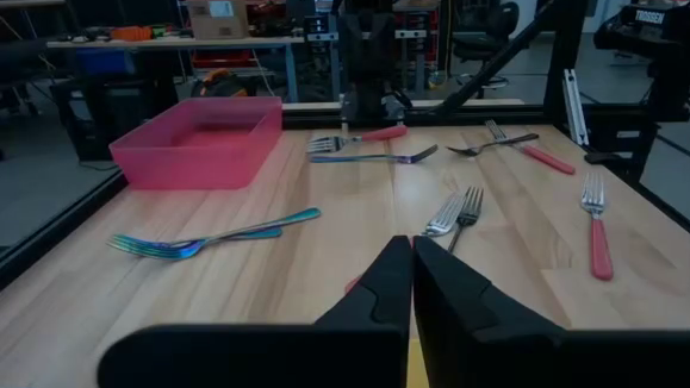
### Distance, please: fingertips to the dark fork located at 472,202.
about 39.6 cm

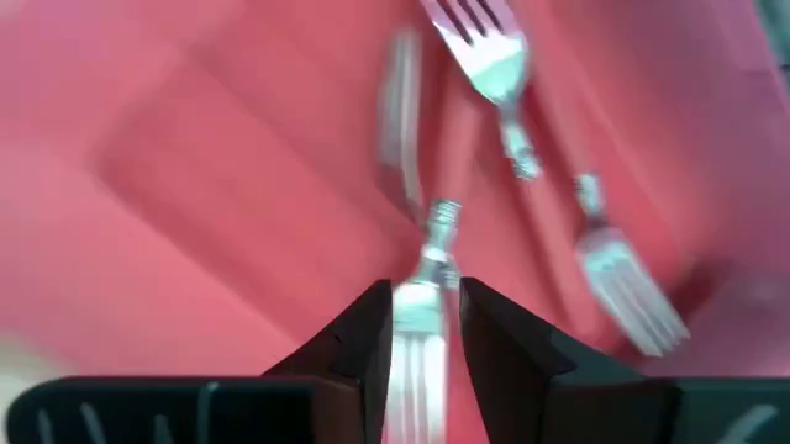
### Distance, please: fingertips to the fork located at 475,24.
about 10.0 cm

